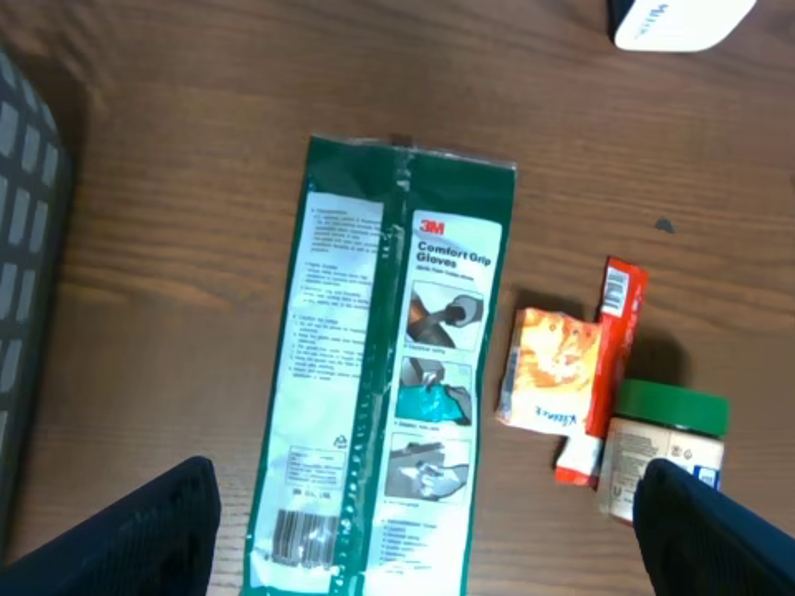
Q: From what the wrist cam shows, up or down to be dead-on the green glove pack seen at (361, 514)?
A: down
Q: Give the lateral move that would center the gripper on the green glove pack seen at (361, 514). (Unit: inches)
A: 1.4 inches left
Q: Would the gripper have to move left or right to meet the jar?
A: right
